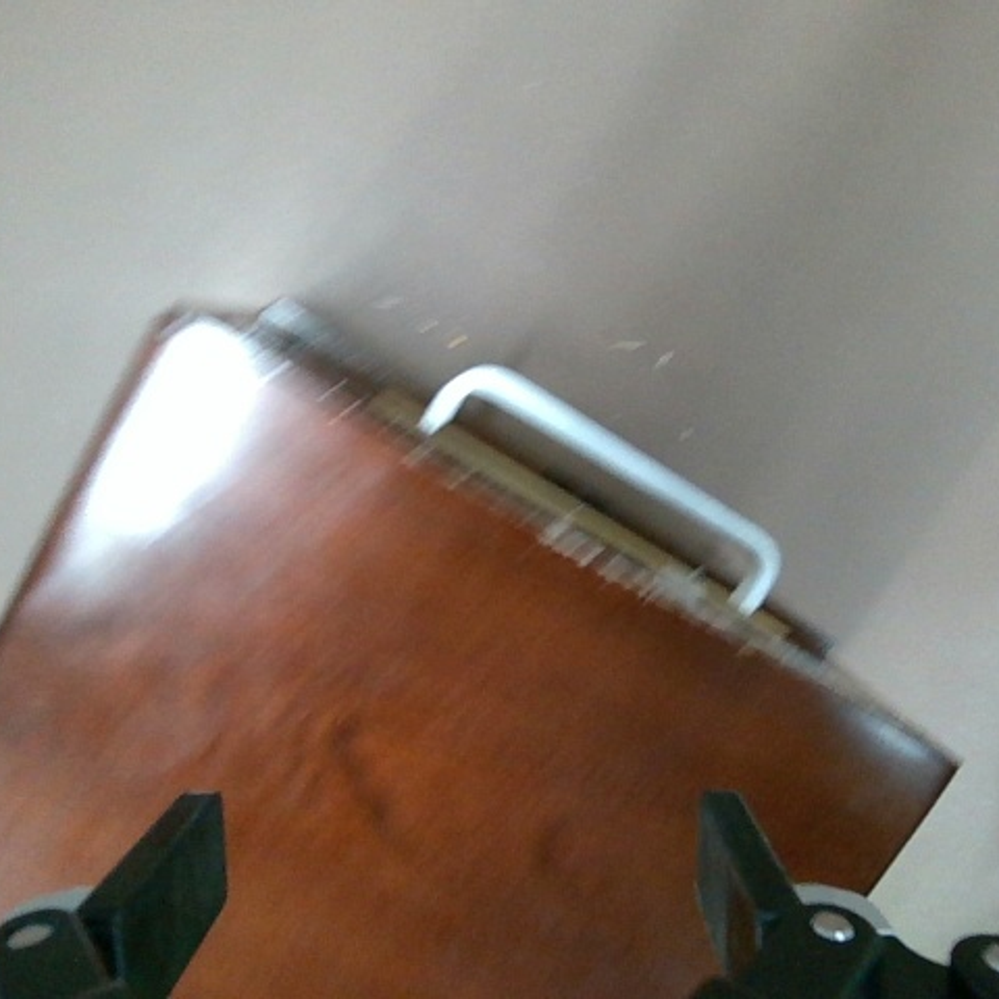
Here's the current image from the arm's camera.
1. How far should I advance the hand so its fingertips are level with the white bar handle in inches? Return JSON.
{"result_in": 12.5}
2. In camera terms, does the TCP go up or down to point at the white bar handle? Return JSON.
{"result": "up"}
